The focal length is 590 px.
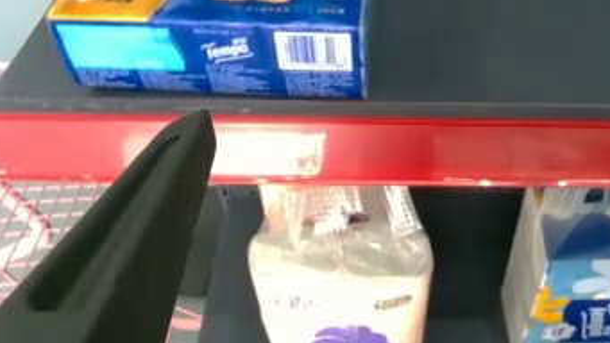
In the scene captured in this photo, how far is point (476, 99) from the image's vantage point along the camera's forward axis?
1.104ft

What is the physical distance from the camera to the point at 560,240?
0.518 meters

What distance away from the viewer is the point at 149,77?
0.346 metres

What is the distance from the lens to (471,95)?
1.108 feet

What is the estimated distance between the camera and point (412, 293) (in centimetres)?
55.7

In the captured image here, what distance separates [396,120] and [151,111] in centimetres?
13.8

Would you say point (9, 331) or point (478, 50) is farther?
point (478, 50)

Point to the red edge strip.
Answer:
[437, 150]

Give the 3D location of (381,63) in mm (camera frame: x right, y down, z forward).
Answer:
(49, -68, 360)

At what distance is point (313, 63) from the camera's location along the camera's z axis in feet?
1.055

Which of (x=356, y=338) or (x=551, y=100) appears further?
(x=356, y=338)

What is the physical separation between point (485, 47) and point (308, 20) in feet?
0.428

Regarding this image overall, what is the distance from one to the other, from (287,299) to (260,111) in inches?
11.10

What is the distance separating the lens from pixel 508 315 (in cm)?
69.7

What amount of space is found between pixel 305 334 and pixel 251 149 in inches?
12.73

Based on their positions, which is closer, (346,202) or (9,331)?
(9,331)

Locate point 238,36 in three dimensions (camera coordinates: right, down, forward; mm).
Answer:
(-34, -72, 317)

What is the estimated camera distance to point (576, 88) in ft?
1.099
